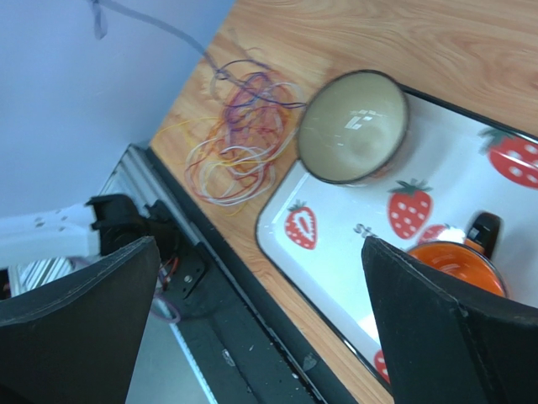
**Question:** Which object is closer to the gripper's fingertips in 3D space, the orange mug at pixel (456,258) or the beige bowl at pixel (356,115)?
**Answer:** orange mug

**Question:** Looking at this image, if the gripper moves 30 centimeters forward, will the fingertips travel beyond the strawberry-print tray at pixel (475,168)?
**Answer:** Yes.

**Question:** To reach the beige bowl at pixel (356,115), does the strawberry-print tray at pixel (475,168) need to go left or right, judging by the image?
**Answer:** left

